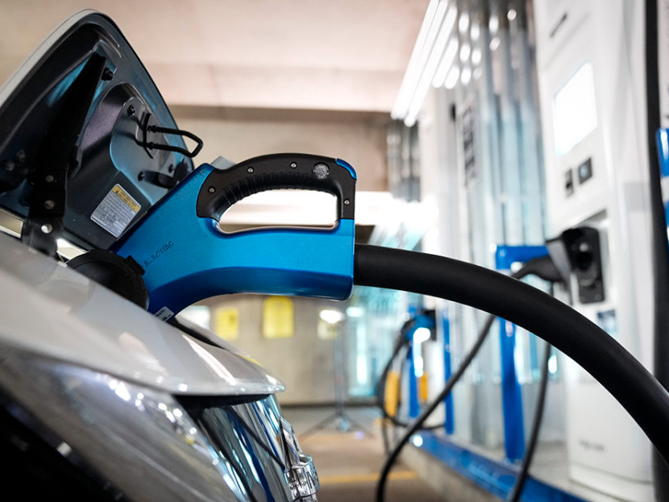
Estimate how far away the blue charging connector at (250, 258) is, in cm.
45.2
